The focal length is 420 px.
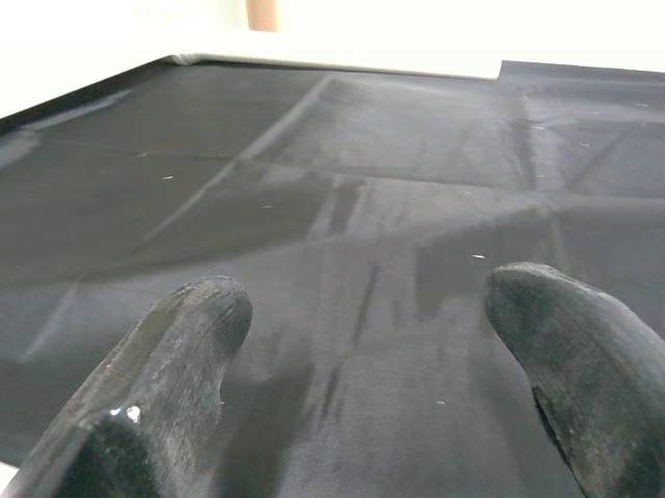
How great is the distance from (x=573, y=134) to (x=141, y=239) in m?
0.328

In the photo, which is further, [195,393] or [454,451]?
[454,451]

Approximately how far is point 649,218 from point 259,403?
23.2cm

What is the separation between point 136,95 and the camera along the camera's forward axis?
43.3cm

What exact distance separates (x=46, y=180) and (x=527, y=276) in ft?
0.995

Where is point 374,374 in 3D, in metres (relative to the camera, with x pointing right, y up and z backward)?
(0.016, -0.049, -0.158)

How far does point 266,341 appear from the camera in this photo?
16.9 cm

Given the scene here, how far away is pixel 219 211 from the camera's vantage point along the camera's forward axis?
242 millimetres

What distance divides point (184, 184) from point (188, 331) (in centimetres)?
21.6

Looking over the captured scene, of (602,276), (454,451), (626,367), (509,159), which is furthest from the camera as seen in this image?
(509,159)

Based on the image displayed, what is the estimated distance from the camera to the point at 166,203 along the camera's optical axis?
247mm

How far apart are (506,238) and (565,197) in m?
0.067

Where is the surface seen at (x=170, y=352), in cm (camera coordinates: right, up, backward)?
(-2.5, -1.7, -6.6)

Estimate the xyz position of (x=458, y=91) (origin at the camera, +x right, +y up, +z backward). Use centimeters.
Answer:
(13.0, 15.7, -43.1)

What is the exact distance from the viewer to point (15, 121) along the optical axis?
1.214 ft

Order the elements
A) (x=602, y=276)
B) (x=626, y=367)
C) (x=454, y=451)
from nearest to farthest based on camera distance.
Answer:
(x=626, y=367) < (x=454, y=451) < (x=602, y=276)

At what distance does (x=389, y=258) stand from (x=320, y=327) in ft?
0.180

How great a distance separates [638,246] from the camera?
0.698 feet

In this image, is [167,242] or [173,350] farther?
[167,242]

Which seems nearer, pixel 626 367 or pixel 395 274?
pixel 626 367

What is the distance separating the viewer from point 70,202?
24.9cm

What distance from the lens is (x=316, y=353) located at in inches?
6.49

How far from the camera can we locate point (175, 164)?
295 millimetres
